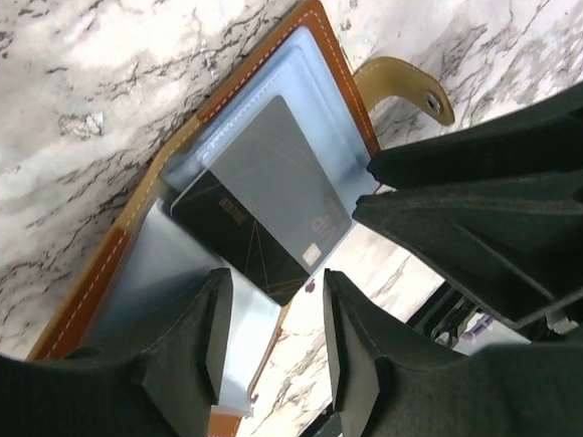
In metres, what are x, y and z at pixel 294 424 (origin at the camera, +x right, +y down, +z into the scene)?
(0.002, 0.151, 0.284)

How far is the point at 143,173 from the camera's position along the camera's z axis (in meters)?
0.13

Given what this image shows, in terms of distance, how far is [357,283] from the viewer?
0.25m

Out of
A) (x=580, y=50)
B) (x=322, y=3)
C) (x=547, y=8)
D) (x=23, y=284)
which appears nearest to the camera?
(x=23, y=284)

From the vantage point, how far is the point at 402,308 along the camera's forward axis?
31.6 centimetres

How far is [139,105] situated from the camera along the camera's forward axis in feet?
0.39

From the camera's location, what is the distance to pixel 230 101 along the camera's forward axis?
0.13 metres

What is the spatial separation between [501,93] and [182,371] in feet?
0.87

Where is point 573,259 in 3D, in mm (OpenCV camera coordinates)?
(101, 15, 139)

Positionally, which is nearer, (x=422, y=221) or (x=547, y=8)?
(x=422, y=221)

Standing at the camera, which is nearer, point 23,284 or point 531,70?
point 23,284

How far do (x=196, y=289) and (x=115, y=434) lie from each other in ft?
0.21

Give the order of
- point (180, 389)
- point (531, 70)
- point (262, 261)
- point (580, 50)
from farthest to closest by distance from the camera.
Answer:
point (580, 50) → point (531, 70) → point (262, 261) → point (180, 389)

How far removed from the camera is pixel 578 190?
0.390 ft

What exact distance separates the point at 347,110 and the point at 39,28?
0.11 metres

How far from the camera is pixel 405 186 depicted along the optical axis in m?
0.18

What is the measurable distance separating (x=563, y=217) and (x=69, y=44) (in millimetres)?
155

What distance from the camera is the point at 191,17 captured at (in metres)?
0.12

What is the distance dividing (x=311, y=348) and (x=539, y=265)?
0.480 ft

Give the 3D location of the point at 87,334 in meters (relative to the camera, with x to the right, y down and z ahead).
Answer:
(-0.062, 0.035, 0.120)

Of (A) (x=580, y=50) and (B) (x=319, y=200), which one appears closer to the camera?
(B) (x=319, y=200)

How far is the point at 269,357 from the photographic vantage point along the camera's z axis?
0.22 m
